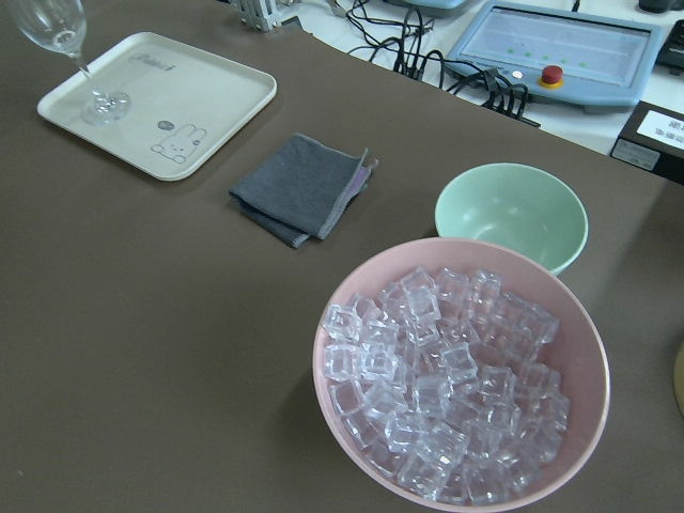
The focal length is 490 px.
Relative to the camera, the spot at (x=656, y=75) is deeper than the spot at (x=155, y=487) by 37.6 centimeters.
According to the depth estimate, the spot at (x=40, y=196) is 61.9 centimeters from the camera.
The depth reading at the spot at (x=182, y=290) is 51.5 centimeters.
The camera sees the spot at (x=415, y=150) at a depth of 59.5 centimeters.
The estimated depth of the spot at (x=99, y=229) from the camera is 57.6 centimeters.
